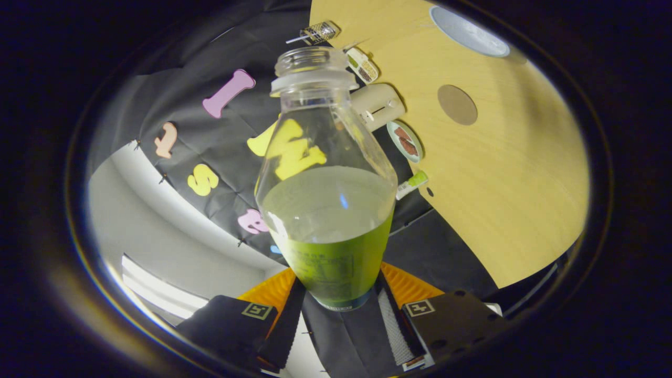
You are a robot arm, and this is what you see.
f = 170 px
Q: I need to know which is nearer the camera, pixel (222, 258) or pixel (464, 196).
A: Pixel (464, 196)
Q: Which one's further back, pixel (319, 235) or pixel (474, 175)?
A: Pixel (474, 175)
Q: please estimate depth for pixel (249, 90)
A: Approx. 0.527 m
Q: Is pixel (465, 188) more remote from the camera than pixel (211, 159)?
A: Nope
